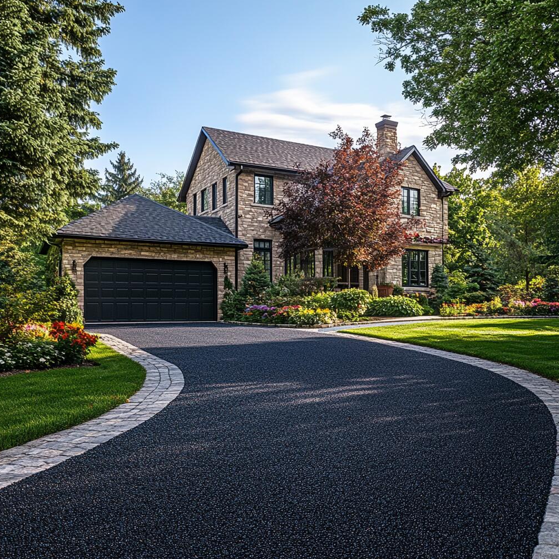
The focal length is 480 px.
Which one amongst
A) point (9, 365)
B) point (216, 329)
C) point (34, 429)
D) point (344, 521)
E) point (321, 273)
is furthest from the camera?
point (321, 273)

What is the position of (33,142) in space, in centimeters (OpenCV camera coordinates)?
(-595, -330, 1164)

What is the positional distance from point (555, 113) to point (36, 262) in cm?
2346

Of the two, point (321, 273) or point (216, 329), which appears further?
point (321, 273)

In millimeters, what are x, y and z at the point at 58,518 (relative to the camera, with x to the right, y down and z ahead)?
(-1244, 1344, 2710)

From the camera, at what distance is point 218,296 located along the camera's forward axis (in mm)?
19500

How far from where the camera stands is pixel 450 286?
2368cm

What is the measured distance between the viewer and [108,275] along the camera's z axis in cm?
1799

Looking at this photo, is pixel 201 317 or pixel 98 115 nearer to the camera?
pixel 98 115

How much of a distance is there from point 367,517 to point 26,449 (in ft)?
9.38

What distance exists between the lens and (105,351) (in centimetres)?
944

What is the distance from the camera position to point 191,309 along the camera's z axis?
19108mm

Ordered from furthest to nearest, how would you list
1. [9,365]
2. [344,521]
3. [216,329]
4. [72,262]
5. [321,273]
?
[321,273]
[72,262]
[216,329]
[9,365]
[344,521]

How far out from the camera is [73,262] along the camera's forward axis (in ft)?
56.9

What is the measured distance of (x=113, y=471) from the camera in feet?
11.2

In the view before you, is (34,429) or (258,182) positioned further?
(258,182)

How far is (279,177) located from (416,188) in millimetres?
7548

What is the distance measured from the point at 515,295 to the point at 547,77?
1626cm

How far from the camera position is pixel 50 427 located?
175 inches

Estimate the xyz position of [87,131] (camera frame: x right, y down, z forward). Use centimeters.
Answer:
(-647, -499, 1625)

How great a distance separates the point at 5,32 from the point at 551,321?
18395 millimetres

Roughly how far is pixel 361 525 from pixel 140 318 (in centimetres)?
1663

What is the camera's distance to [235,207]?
21167 mm
